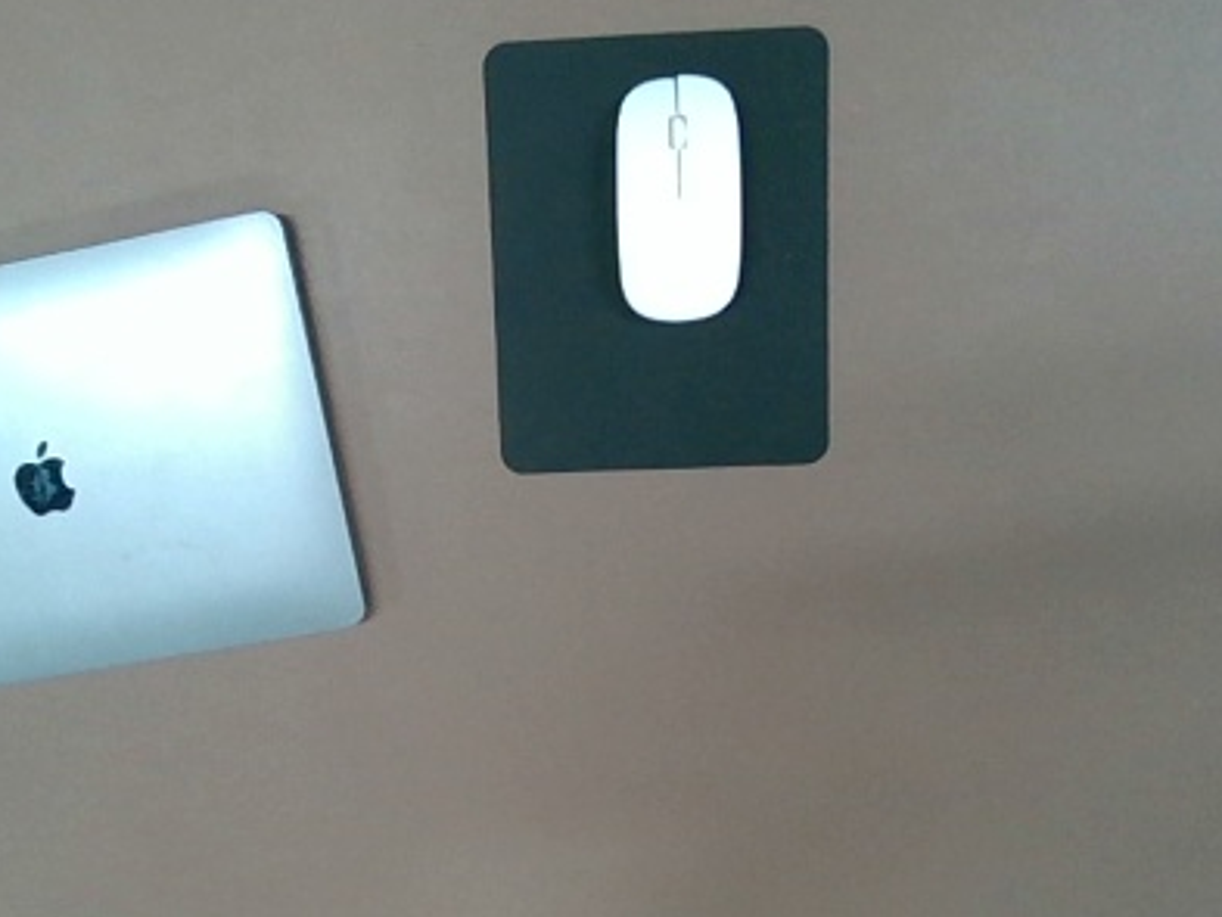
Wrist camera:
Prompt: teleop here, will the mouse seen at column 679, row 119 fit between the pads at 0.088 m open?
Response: yep

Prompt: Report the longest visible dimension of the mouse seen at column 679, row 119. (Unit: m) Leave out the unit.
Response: 0.113

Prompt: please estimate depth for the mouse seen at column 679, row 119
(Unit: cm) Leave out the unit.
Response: 55.9

